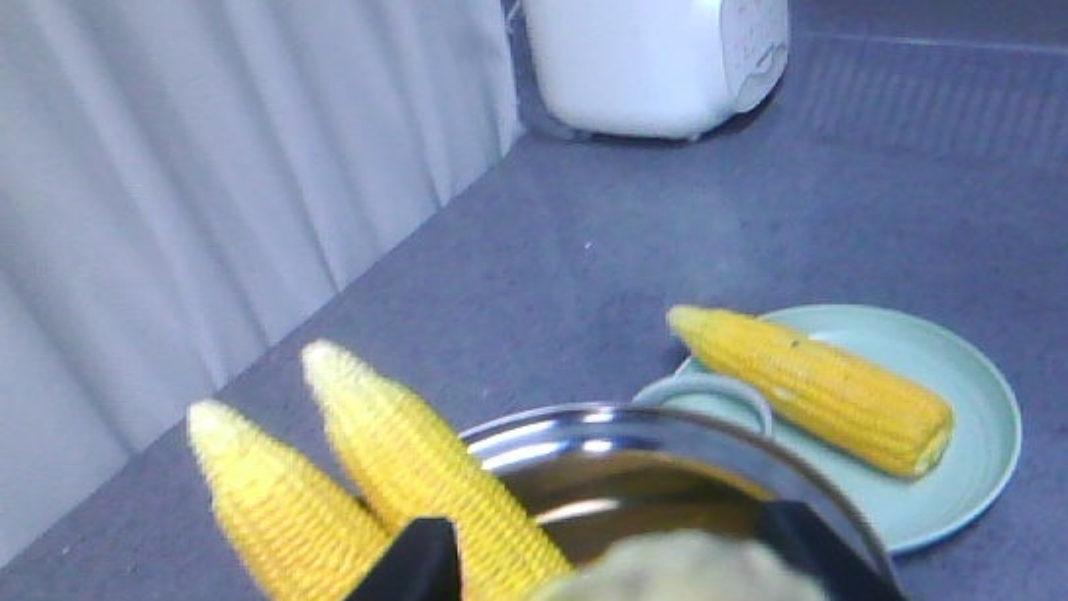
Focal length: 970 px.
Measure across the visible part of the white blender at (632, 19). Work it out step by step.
Real size ≈ 24.0 cm
Opposite edges: (525, 19), (788, 19)
Size in pixels = 788 − 525 = 263 px
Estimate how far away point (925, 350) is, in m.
0.602
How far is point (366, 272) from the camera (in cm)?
81.4
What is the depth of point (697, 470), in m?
0.404
